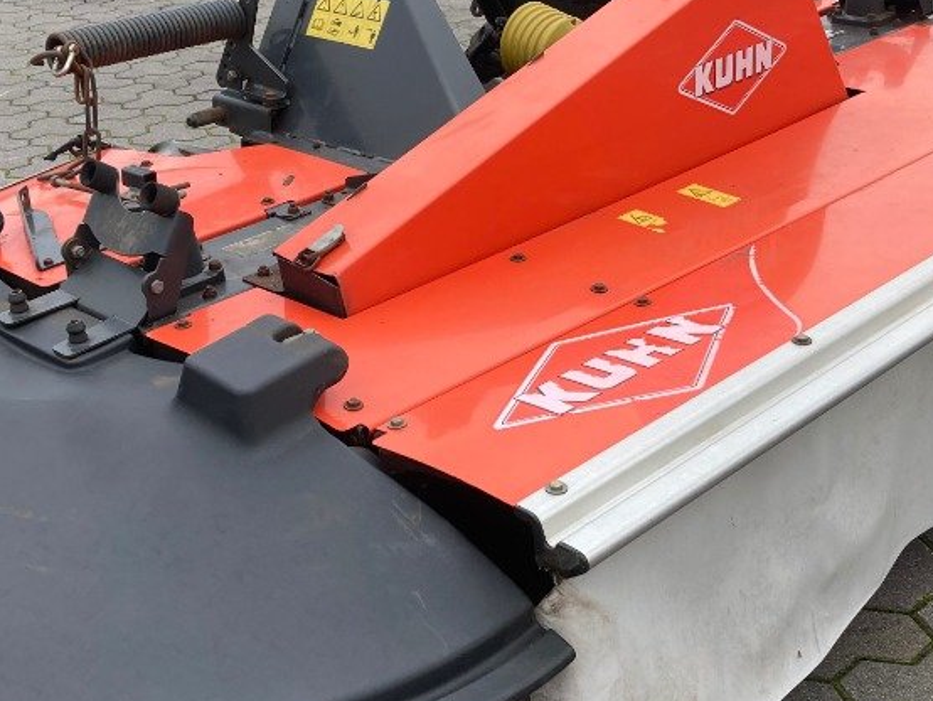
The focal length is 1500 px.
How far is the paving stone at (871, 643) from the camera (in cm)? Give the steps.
Opposite edges: (817, 671), (925, 655)
Real size ≈ 16.8 cm
Apparent size = √((925 − 817)² + (671 − 655)²) = 109 px
Distance = focal length × real size ÷ apparent size = 1500 × 16.8 ÷ 109 = 231.2 cm
